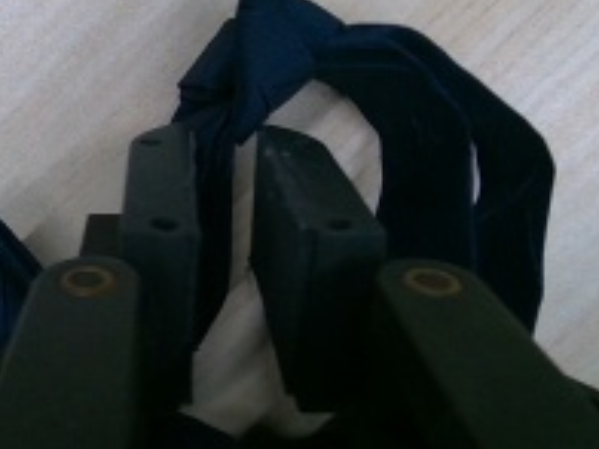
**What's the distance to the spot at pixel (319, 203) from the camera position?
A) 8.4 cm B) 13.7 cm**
A

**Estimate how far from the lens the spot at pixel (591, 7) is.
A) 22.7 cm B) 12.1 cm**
B

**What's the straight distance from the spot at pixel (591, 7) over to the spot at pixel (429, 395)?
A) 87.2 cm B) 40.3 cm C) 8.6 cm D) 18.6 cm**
C

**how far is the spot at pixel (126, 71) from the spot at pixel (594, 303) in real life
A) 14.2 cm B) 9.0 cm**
B

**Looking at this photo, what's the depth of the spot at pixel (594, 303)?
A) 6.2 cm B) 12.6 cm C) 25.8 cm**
B

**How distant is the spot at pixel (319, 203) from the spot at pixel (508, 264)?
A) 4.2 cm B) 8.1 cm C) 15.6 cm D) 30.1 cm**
A

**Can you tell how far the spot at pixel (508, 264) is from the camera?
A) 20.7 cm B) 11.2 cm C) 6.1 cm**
B

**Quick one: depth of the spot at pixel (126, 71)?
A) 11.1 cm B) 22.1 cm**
A

